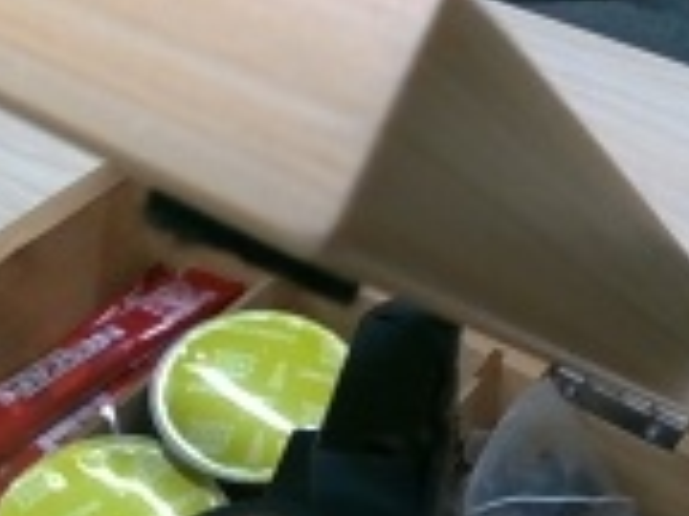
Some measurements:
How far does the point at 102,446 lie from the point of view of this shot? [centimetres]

Roughly 25.9 centimetres from the viewpoint.

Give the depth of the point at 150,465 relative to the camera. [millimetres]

I'd estimate 256 millimetres.

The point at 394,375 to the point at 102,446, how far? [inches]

Straight line: 7.3 inches.

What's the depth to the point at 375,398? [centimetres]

Roughly 8.3 centimetres.

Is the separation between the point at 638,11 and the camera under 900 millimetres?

No

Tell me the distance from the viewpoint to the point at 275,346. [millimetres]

Close to 278 millimetres.

